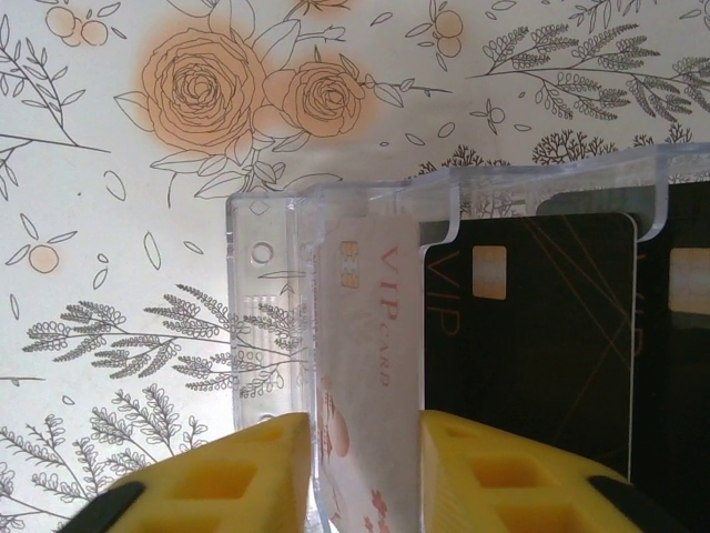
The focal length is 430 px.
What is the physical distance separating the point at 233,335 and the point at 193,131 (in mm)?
71

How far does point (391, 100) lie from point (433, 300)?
8.6cm

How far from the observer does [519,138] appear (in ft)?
0.528

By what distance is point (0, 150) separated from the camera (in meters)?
0.139

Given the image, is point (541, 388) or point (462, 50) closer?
point (541, 388)

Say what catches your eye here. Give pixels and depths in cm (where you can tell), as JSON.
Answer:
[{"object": "clear tray", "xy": [261, 321]}, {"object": "pale credit card", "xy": [361, 332], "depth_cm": 9.2}]

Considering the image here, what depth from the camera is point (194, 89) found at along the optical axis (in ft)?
0.478

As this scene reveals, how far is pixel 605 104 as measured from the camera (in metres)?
0.164

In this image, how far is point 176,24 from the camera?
0.144m

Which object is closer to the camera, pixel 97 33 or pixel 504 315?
pixel 504 315

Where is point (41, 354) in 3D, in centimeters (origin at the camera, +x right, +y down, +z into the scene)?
(-10.7, 3.0, 14.5)

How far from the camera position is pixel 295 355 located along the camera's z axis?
0.510 ft

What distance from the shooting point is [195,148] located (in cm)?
14.7

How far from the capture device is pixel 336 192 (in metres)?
0.154

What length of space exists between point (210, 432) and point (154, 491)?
98mm

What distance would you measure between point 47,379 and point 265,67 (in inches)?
5.11

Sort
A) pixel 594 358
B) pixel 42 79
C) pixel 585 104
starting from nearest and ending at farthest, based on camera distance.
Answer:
pixel 594 358, pixel 42 79, pixel 585 104

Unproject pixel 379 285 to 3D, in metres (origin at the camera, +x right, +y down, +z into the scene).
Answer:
(0.004, 0.004, 0.086)
